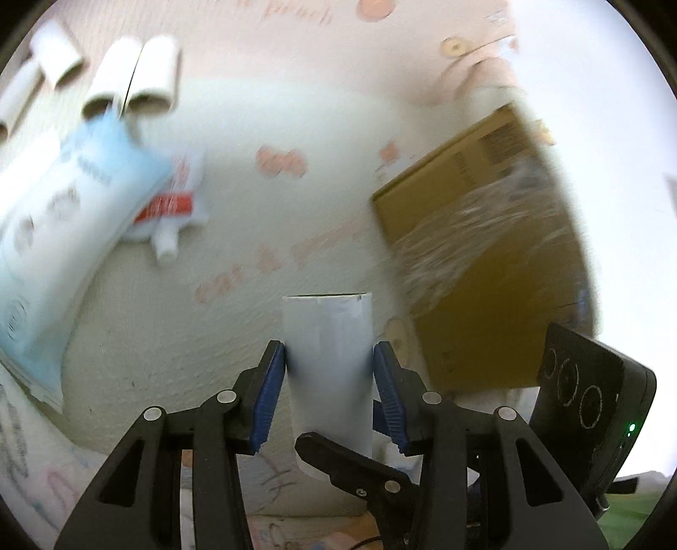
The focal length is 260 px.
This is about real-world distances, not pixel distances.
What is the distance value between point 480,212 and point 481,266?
47 mm

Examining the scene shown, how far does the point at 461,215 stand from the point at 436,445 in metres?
0.200

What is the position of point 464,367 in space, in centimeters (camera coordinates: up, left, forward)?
(-9.2, -13.6, 23.5)

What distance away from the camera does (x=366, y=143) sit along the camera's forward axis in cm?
32.0

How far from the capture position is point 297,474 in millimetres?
169

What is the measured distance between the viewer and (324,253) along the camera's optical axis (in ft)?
0.778

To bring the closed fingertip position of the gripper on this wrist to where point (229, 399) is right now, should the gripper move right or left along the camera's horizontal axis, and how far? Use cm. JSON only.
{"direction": "left", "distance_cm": 3.5}

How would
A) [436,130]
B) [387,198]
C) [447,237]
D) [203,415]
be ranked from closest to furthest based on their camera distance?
[203,415], [447,237], [387,198], [436,130]

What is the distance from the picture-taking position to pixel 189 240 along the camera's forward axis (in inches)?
6.71

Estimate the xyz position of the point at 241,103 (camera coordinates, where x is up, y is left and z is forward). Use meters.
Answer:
(0.189, 0.099, 0.221)

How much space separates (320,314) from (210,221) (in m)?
0.129

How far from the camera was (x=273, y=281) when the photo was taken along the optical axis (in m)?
0.203

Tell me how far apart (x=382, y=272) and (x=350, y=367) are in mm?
174

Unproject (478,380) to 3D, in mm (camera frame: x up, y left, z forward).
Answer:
(-105, -150, 226)

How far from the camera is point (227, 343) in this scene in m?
0.171

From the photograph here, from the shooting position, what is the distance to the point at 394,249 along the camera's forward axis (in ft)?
0.917

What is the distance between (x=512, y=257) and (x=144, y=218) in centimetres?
27.9

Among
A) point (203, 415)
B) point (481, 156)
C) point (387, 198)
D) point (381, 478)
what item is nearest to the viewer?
point (203, 415)

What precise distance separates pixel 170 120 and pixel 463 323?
339 millimetres

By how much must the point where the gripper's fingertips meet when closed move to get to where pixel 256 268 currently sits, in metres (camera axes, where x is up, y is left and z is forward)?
(0.043, 0.060, 0.067)

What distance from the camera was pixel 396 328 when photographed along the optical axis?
0.867 ft

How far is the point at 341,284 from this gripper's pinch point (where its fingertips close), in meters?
0.113

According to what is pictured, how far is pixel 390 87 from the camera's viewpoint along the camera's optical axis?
1.246ft

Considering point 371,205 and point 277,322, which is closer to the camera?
point 277,322

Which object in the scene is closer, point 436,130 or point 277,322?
point 277,322

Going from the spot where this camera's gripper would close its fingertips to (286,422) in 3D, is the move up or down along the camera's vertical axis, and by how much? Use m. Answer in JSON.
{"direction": "down", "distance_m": 0.077}

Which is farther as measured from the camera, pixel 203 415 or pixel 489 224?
pixel 489 224
